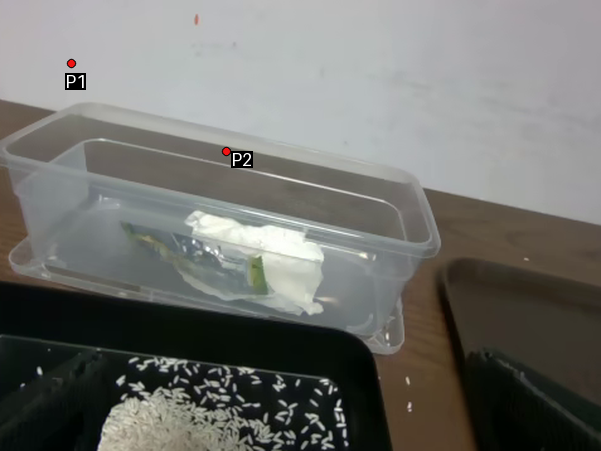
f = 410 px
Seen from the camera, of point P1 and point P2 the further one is point P1.
